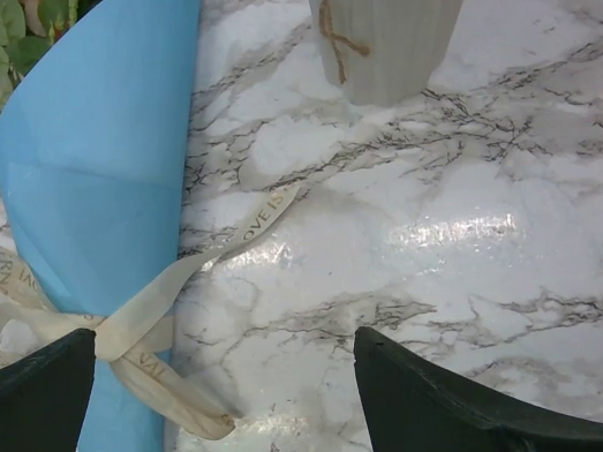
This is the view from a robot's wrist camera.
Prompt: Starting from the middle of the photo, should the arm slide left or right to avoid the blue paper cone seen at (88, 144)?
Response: right

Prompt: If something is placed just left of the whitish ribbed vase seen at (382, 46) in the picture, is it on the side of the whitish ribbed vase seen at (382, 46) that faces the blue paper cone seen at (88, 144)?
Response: yes

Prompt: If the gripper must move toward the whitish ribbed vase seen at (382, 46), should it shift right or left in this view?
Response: right

